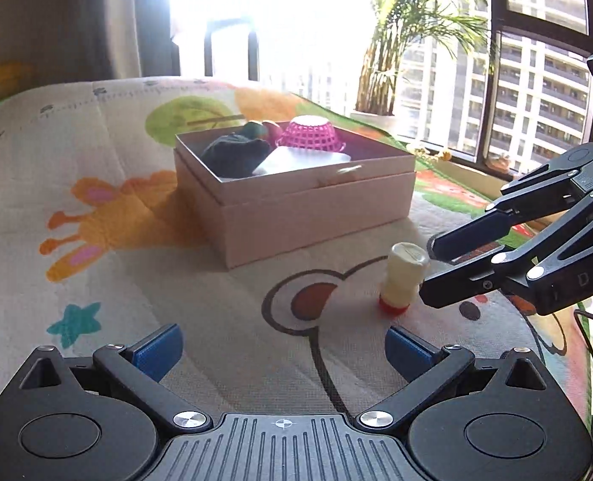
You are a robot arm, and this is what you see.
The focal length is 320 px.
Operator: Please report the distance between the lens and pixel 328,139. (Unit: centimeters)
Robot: Somewhere near 33.9cm.
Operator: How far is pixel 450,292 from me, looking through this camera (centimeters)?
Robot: About 14.1cm.
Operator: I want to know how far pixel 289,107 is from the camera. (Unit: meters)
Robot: Somewhere near 0.622m.
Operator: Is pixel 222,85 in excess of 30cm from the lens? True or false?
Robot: true
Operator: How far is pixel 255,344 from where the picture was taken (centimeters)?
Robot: About 17.2cm from the camera.
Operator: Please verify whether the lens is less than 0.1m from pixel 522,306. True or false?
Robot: false
